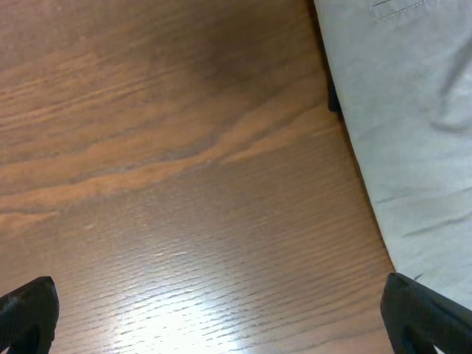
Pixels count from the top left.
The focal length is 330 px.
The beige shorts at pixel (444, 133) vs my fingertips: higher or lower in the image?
Higher
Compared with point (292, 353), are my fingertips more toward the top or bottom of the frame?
Top
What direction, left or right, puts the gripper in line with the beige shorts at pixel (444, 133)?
Right
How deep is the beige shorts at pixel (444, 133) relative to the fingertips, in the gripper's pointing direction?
6.0 in
